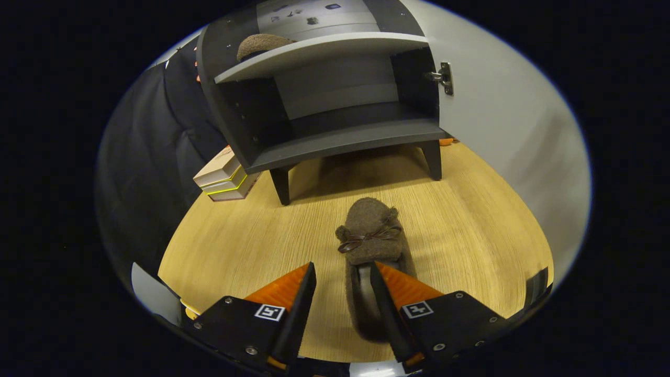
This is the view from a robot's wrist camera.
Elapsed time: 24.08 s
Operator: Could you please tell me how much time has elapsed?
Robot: The elapsed time is 24.08 s.
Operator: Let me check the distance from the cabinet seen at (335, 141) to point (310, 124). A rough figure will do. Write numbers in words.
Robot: six inches
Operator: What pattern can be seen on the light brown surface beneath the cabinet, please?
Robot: A wood grain pattern
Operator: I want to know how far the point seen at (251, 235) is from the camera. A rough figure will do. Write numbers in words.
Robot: twelve inches
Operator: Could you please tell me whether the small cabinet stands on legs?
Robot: Yes, the small cabinet stands on legs.
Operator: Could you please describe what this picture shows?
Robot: A gripper with black and orange fingers reaches towards a brown slipper-like shoe with a bow on a wood-grain surface, in front of a small dark open cabinet with shelves.
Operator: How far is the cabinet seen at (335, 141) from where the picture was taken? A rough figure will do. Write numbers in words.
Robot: ten inches
